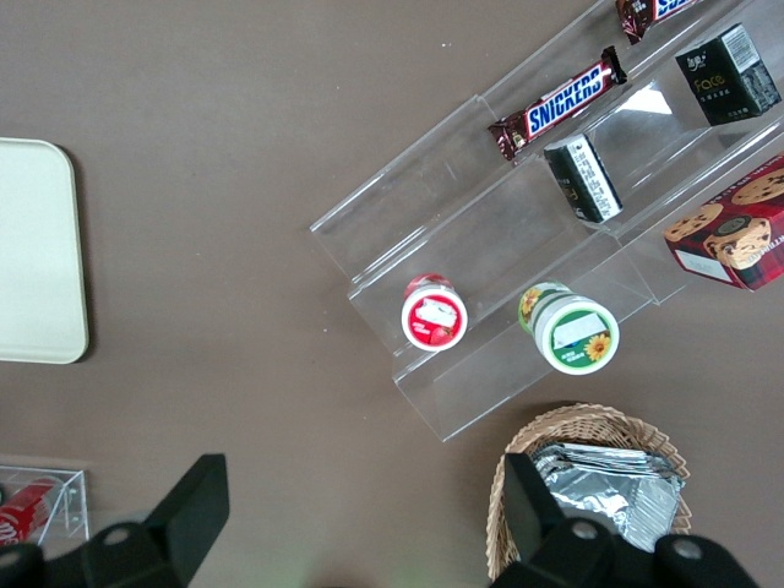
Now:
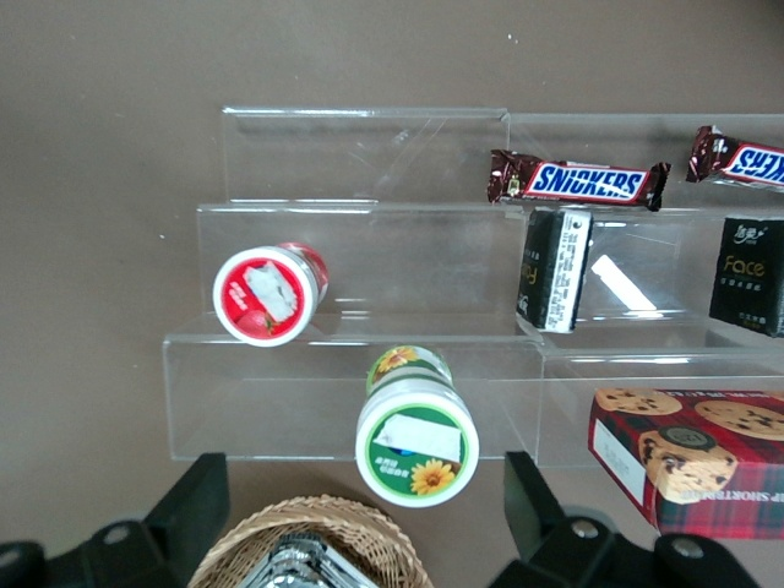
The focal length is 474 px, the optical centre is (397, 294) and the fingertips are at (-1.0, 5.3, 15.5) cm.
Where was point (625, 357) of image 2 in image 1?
[671, 196]
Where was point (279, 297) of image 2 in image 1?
[443, 313]
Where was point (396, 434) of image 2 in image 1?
[563, 337]
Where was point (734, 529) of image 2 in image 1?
out of view
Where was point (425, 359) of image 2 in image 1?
[546, 288]
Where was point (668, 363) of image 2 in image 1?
[704, 178]
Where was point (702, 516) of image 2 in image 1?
[770, 263]
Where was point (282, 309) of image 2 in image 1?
[449, 318]
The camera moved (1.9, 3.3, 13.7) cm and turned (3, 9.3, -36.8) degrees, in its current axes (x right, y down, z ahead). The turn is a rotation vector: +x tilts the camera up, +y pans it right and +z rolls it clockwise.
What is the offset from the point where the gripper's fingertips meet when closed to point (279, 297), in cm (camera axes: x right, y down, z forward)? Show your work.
Same point in image 1: (443, 313)
Lens distortion: small
Without the rotation = (443, 313) rotated by (-3, -9.3, 36.8) degrees = (343, 336)
Parallax in x = 343 - 279 = 64 px
Pixels from centre = 343 - 397 = -54 px
Depth = (focal length * move right - pixels from centre * move ahead) / parallax = (474 * 1.9 - (-54) * 13.7) / 64 = (900.6 - (-739.8)) / 64 = 1640.4 / 64 = 25.6 cm
Right of the camera = (x - centre x) * depth / focal length = (279 - 397) * 25.6 / 474 = -6.4 cm
Down from the camera = (y - centre y) * depth / focal length = (297 - 294) * 25.6 / 474 = 0.2 cm
From the fingertips = (right, down, depth) - fingertips = (-6.4, 0.2, 25.6) - (-1.0, 5.3, 15.5) = (-5.4, -5.1, 10.1) cm
If I closed now, would that point be between the fingertips? no
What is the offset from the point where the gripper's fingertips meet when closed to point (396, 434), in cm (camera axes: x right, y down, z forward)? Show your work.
Same point in image 1: (563, 337)
Lens distortion: small
Without the rotation = (563, 337) rotated by (-3, -9.3, 36.8) degrees = (423, 424)
Parallax in x = 423 - 396 = 27 px
Pixels from centre = 423 - 397 = 26 px
Depth = (focal length * move right - pixels from centre * move ahead) / parallax = (474 * 1.9 - 26 * 13.7) / 27 = (900.6 - 356.2) / 27 = 544.4 / 27 = 20.2 cm
Right of the camera = (x - centre x) * depth / focal length = (396 - 397) * 20.2 / 474 = 0.0 cm
Down from the camera = (y - centre y) * depth / focal length = (434 - 294) * 20.2 / 474 = 6.0 cm
From the fingertips = (right, down, depth) - fingertips = (0.0, 6.0, 20.2) - (-1.0, 5.3, 15.5) = (1.0, 0.7, 4.7) cm
If I closed now, would that point be between the fingertips? no
